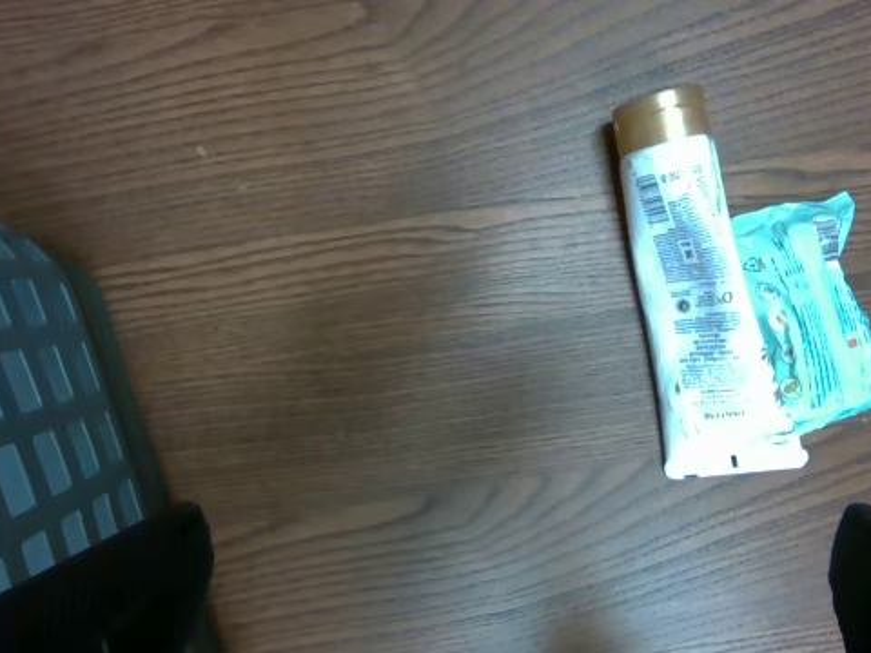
**The gold cap sideways from the fingers: how far?**
right: 7.6 centimetres

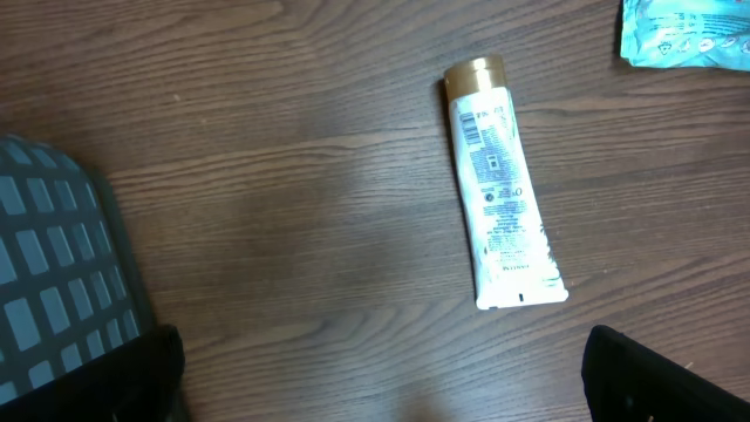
**The teal packet sideways from the fingers: how far?**
right: 26.9 centimetres

